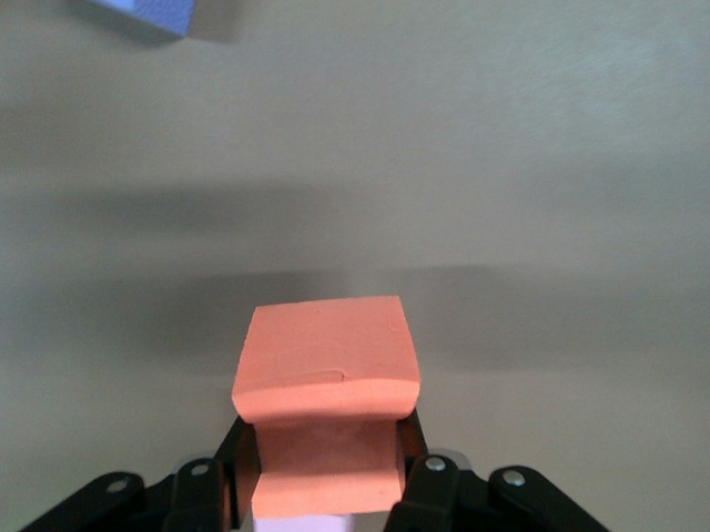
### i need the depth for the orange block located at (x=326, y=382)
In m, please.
Approx. 0.134 m

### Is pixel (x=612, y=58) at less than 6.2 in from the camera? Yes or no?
No

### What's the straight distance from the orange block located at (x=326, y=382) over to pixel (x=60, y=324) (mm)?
Approx. 283 mm

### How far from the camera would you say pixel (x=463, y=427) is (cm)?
Approx. 31.6 cm

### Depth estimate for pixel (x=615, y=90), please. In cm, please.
Approx. 24.3 cm

